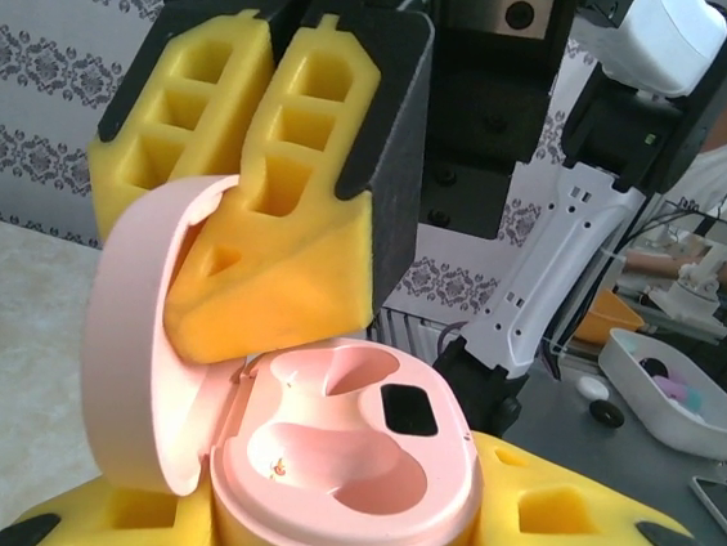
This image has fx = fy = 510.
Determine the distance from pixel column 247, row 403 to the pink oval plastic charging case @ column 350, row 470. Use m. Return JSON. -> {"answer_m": 0.020}
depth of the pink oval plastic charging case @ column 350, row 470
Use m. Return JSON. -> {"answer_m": 0.079}
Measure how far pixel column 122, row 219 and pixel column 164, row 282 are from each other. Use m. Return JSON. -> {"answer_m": 0.011}
